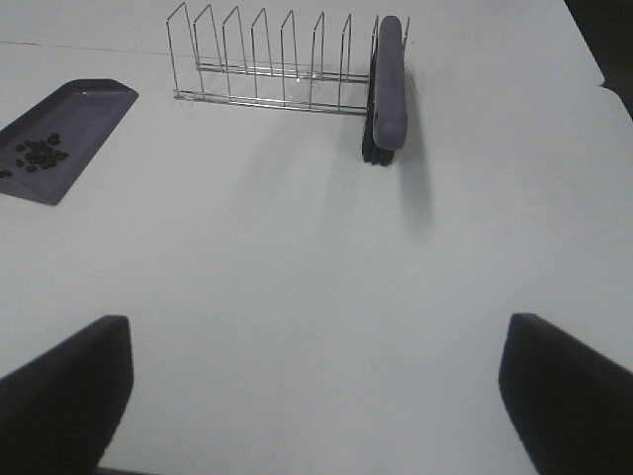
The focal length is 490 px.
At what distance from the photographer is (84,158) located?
1.878 ft

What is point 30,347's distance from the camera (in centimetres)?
40.4

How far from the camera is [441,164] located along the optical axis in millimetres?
572

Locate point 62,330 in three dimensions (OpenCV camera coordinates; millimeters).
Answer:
(-211, 91, 415)

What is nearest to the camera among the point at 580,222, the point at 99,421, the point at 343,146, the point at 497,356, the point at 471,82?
the point at 99,421

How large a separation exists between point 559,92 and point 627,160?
0.499ft

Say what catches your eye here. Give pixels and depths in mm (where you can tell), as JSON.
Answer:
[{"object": "wire rack", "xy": [267, 64]}, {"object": "brush", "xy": [388, 84], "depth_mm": 453}]

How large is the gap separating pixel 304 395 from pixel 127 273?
201 mm

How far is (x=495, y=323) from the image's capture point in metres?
0.420

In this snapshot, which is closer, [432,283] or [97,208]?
[432,283]

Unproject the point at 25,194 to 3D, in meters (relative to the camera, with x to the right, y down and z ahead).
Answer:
(-0.306, -0.027, 0.525)

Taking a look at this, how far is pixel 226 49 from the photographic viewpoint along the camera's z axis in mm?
762

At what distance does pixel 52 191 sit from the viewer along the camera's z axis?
20.99 inches

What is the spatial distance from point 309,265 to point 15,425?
1.282 ft

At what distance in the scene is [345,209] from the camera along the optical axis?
20.40 inches

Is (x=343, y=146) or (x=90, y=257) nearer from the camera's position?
(x=90, y=257)

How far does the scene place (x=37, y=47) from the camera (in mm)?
756

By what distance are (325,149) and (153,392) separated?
33.3cm
